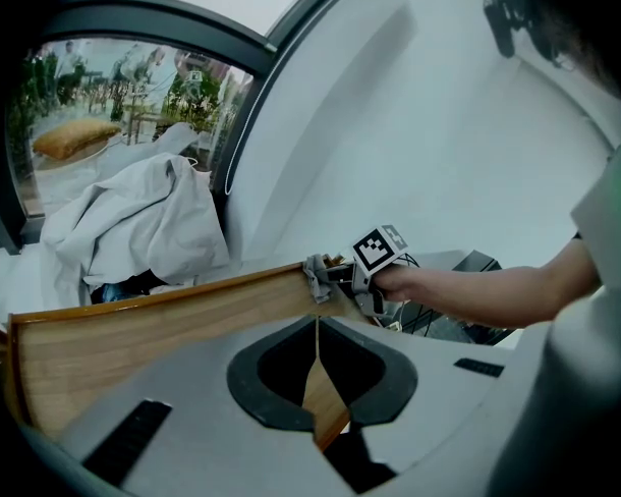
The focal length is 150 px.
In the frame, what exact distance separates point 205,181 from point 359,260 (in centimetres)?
40.6

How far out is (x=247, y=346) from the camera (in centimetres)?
6.5

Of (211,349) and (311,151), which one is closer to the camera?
(211,349)

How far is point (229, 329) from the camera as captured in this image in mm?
194

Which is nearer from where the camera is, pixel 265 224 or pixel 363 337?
pixel 363 337

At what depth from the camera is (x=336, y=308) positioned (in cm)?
33.2

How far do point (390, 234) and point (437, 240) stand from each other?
0.965 metres

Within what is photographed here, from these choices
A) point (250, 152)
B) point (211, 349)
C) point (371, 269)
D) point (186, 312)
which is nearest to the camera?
point (211, 349)

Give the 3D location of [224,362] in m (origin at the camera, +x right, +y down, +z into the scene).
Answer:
(-0.037, 0.049, 0.053)

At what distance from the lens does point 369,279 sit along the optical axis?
0.246 m

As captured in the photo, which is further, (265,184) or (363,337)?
(265,184)

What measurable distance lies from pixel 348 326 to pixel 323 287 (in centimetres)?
25.4

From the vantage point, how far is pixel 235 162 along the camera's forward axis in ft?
1.426

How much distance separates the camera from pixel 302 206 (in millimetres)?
458

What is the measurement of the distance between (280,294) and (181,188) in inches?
12.12

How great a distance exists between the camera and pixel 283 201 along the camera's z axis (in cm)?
39.0

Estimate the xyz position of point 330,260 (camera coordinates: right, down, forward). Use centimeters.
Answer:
(5.4, 3.2, 41.5)

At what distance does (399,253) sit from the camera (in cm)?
21.6

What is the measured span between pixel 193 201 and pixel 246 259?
255 mm

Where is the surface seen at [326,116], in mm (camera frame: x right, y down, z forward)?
(31, -265, 249)

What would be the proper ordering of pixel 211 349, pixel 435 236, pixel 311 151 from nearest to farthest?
pixel 211 349 < pixel 311 151 < pixel 435 236

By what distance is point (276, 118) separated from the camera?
11.93 inches

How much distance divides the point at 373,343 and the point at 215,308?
221mm
